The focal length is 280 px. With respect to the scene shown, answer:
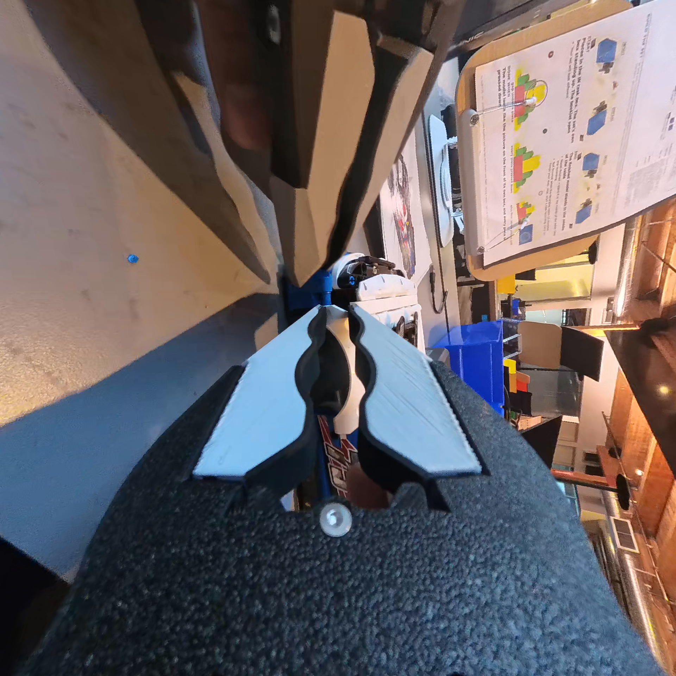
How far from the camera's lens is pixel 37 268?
8.2 centimetres

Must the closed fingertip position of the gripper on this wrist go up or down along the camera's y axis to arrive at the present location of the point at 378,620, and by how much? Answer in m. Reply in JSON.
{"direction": "down", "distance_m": 0.054}

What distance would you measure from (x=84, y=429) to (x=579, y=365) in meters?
2.209

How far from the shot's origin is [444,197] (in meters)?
0.562

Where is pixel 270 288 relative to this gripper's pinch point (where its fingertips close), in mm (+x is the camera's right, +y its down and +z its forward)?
(-38, -14, 11)

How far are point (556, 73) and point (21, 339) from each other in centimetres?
61.9

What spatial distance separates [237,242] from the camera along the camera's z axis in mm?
143

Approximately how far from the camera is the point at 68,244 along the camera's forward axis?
88mm

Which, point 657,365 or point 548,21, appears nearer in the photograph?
point 548,21

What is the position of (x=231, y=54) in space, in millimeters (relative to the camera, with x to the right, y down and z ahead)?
(-28, -76, 75)

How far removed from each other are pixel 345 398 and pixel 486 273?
1.625 feet

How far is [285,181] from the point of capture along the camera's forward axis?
94 mm

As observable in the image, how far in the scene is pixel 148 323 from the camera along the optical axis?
0.354ft

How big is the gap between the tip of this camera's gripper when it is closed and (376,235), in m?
0.169

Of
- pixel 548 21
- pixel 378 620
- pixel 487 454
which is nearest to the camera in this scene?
pixel 378 620

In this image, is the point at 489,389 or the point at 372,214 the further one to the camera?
the point at 489,389

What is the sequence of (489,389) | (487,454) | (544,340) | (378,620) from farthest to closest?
(544,340) > (489,389) > (487,454) > (378,620)

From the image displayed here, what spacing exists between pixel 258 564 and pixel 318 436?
0.133 meters

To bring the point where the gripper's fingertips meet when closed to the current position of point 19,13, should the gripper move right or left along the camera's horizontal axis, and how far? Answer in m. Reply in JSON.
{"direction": "left", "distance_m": 0.089}

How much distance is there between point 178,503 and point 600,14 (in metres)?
0.657

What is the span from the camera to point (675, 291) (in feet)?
16.366

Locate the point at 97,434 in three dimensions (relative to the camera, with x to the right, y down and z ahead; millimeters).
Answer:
(-80, 32, 94)

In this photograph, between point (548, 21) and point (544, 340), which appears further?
point (544, 340)

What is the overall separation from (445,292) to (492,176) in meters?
0.217

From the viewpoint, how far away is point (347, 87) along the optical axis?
8.1 centimetres

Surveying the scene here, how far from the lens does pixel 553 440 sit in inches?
34.81

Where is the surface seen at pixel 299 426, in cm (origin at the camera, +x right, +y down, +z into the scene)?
(-1.0, 2.3, 7.4)
